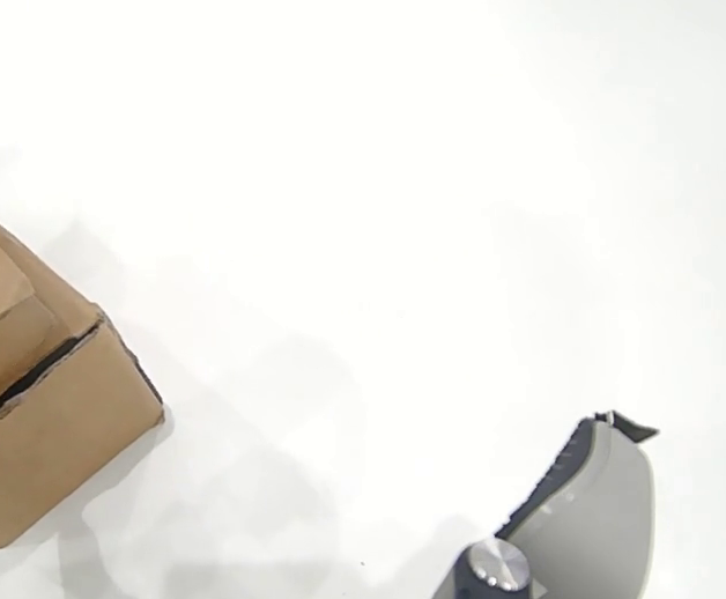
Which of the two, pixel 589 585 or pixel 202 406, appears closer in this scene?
pixel 589 585

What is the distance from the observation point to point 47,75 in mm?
250

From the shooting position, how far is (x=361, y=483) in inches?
7.59

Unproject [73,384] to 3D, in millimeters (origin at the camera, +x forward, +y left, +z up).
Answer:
(134, 77, -21)

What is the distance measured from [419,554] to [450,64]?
0.20m

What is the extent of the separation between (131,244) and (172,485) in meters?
0.10

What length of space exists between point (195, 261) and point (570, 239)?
0.475 ft

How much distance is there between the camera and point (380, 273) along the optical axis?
22.6 cm

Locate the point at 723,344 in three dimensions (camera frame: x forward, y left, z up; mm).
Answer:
(231, -127, -17)

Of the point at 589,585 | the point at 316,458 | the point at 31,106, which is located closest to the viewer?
the point at 589,585

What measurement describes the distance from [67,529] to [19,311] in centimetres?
11.1

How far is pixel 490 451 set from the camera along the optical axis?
0.20 m

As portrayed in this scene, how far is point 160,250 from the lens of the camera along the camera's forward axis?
0.721ft

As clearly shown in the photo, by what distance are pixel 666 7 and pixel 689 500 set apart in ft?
0.71

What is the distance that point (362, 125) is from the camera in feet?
0.83

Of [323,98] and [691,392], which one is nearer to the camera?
[691,392]

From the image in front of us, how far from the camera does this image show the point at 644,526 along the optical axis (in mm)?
81

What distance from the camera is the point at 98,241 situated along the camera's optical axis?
21.9 cm

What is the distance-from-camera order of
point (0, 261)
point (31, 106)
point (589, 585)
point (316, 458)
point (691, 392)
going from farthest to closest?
point (31, 106) > point (691, 392) > point (316, 458) > point (0, 261) > point (589, 585)

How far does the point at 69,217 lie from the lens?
22.1 cm

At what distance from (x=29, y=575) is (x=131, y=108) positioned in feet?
0.66

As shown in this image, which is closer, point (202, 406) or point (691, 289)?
point (202, 406)

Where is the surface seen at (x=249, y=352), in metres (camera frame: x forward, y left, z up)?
(0.207, 0.043, -0.019)
